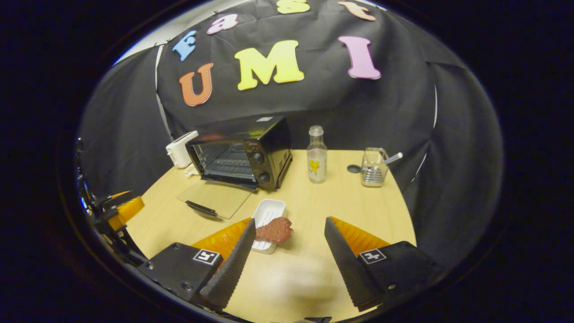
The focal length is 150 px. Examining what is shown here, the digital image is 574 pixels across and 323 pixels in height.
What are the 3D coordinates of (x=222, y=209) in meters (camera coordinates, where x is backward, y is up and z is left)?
(-0.387, -0.154, 0.201)

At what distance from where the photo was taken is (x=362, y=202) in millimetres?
362

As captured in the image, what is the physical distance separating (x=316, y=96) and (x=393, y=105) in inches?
15.58

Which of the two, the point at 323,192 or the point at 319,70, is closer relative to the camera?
the point at 323,192

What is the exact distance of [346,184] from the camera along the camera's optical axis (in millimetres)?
446

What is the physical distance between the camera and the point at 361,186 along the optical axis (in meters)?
0.42

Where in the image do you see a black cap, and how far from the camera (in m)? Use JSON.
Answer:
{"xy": [353, 168], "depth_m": 0.514}

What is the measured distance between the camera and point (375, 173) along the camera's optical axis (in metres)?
0.37

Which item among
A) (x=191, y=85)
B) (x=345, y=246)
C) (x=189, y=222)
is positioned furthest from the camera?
(x=191, y=85)

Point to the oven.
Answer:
(242,150)

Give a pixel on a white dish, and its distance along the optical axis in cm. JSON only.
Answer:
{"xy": [268, 213], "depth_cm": 37.1}

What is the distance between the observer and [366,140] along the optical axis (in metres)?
0.65

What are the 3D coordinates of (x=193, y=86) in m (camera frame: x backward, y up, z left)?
(-0.638, 0.580, 0.619)

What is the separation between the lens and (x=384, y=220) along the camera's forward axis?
0.29 m

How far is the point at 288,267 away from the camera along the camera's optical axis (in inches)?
8.78

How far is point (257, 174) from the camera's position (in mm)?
417

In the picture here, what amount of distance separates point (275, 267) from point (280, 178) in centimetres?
30.4

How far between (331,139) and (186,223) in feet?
2.43

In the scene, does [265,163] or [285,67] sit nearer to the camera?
[265,163]

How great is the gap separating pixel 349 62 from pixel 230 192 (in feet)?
2.63
